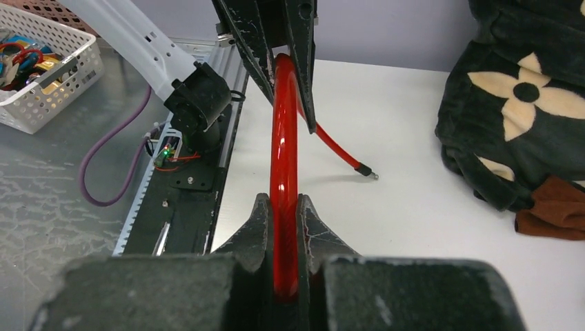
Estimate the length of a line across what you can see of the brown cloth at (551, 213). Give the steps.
Actual size ≈ 9.8 cm
Endpoints: (549, 236), (556, 177)
Size in the image = √((556 − 549)² + (236 − 177)²) = 59 px
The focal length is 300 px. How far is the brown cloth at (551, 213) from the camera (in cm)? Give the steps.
Depth = focal length × actual size ÷ size in the image = 300 × 9.8 ÷ 59 = 49.8 cm
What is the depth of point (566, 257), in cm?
45.8
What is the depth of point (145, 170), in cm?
49.9
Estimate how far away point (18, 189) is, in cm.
46.3
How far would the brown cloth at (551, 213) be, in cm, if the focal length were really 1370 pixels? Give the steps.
Depth = focal length × actual size ÷ size in the image = 1370 × 9.8 ÷ 59 = 227.6 cm
